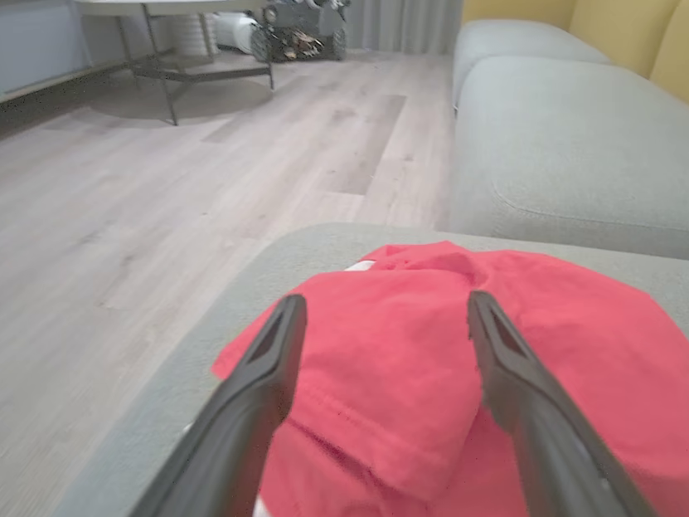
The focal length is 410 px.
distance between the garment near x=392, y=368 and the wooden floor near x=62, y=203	140.4 centimetres
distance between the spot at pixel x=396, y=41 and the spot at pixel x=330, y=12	65.7 centimetres
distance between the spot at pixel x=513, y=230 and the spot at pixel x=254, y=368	51.7 centimetres
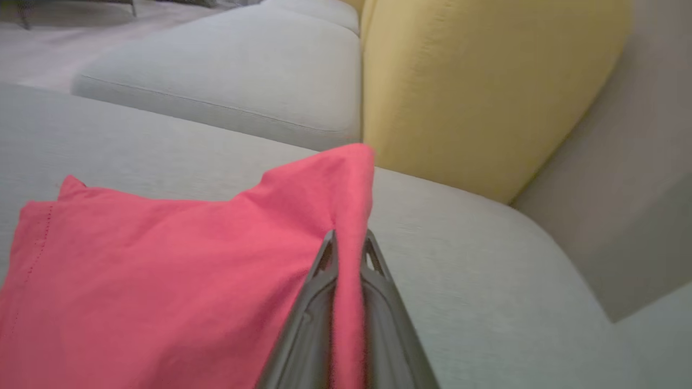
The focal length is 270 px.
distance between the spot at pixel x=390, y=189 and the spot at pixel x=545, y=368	22.7 centimetres
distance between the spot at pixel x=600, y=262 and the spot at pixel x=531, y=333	27.4 centimetres
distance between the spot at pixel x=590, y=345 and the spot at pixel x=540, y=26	36.8 centimetres
